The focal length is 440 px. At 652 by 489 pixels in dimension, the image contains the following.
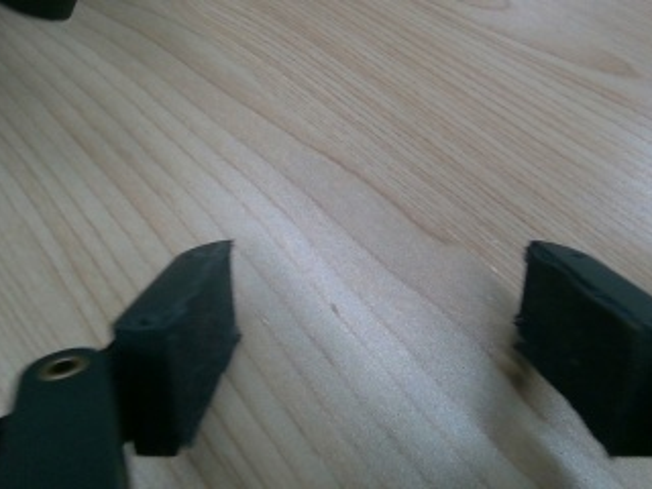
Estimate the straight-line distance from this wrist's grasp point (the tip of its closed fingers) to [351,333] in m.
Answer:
0.018

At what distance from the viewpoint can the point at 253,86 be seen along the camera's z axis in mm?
144

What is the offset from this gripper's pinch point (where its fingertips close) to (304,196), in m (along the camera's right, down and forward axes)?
(-0.019, -0.020, 0.011)

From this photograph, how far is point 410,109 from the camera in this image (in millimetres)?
138

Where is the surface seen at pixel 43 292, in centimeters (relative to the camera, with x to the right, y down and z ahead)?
(-7.0, 1.2, 11.2)

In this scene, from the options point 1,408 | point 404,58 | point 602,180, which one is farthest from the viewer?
point 404,58

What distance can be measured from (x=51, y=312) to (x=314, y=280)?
0.064 m

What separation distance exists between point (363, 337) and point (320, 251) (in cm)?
2.5

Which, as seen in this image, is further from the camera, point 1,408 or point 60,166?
point 60,166

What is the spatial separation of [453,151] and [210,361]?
0.090 meters

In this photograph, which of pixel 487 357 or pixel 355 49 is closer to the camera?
pixel 487 357

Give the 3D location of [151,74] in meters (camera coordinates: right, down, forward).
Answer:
(-0.058, -0.057, 0.149)

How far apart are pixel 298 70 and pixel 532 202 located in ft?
0.280

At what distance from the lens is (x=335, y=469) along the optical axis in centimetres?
9.1

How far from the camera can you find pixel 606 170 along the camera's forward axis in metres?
0.124

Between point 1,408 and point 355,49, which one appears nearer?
point 1,408

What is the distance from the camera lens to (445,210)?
4.70 inches

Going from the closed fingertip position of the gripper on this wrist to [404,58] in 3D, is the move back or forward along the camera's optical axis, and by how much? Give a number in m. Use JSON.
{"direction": "forward", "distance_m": 0.037}

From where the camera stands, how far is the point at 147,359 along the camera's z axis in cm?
6.4

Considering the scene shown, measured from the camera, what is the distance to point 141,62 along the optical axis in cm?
15.2

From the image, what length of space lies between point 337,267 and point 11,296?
0.081 meters

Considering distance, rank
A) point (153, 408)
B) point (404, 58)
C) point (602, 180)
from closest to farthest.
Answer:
point (153, 408) < point (602, 180) < point (404, 58)

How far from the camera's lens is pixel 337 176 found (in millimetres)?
126

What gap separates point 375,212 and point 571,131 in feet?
0.222

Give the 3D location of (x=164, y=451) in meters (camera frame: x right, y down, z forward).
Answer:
(-0.025, 0.032, 0.068)

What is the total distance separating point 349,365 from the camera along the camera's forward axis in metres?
0.101

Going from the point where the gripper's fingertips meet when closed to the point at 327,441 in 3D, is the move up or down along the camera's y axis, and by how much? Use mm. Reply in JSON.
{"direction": "down", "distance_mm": 35}
